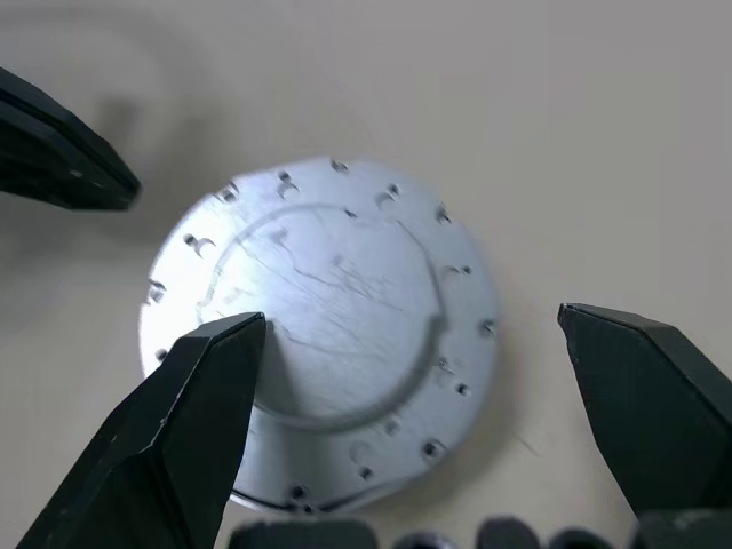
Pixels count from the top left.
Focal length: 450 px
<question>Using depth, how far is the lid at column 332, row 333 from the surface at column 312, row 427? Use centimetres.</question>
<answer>2.1 cm</answer>
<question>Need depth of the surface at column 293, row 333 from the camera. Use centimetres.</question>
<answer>10.4 cm</answer>
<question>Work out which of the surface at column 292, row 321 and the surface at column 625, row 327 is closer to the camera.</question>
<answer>the surface at column 625, row 327</answer>
